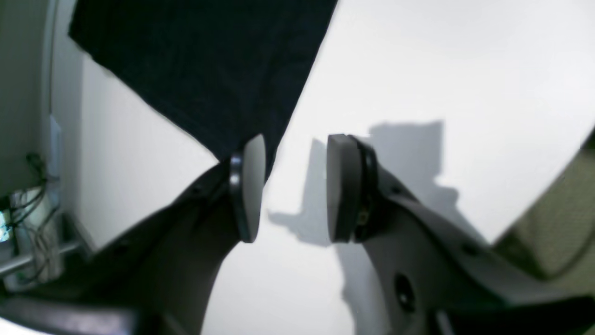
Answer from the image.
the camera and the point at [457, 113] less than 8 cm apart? No
